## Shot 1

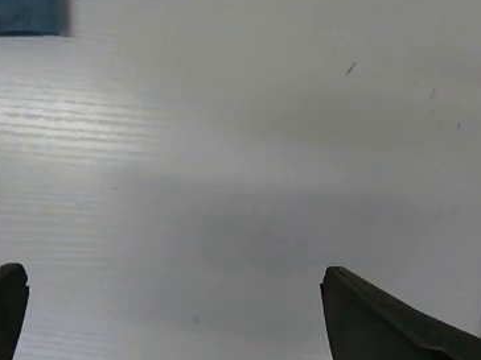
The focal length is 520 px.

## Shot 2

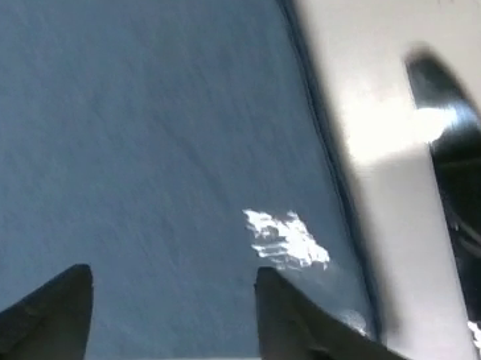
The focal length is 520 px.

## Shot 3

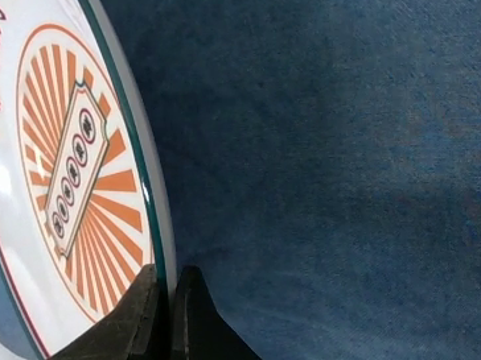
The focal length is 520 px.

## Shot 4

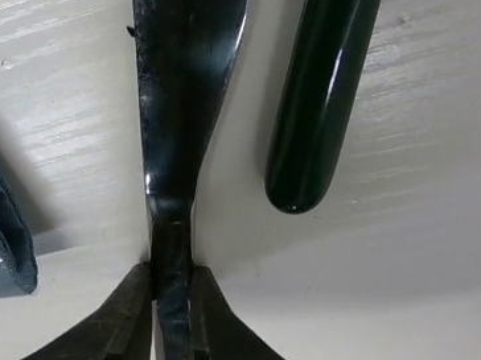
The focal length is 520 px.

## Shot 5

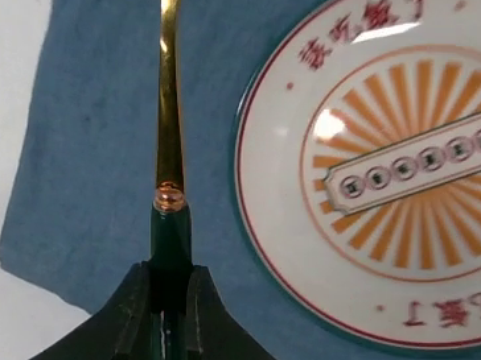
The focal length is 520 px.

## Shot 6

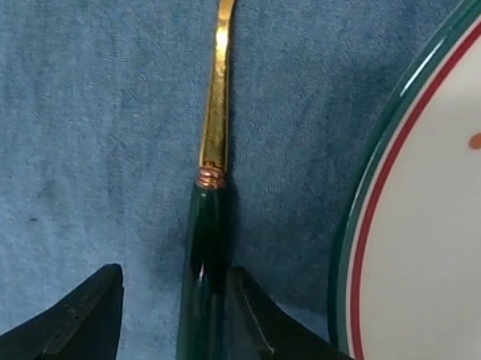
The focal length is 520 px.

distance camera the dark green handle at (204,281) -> 0.147 m
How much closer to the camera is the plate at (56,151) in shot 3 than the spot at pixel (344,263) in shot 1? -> 0.086 m
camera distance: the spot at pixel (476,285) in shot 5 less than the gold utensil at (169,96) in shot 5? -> no
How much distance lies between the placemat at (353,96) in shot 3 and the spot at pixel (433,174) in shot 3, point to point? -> 0.029 m
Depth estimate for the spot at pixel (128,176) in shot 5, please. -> 0.325 m
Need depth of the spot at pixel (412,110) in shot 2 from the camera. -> 0.206 m
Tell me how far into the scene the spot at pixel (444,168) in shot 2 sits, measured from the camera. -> 0.204 m
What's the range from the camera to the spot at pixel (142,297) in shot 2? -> 0.292 m
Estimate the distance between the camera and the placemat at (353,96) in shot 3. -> 0.142 m
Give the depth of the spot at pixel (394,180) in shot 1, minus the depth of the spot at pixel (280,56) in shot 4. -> 0.183 m
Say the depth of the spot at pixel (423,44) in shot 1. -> 0.285 m
